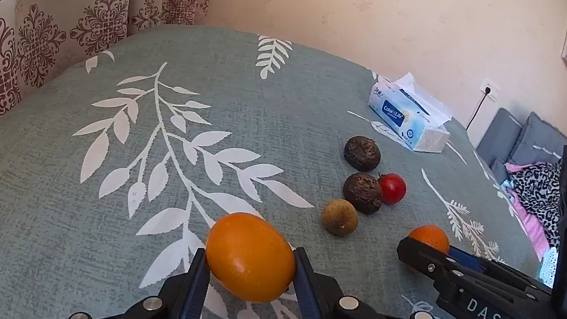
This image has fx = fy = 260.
Euclidean the small brown fruit @ (339, 219)–the smooth orange @ (249, 255) (cm) = 9
the smooth orange @ (249, 255) grasp width (cm) = 4
distance from camera to the tissue box @ (393, 103) (cm) = 33
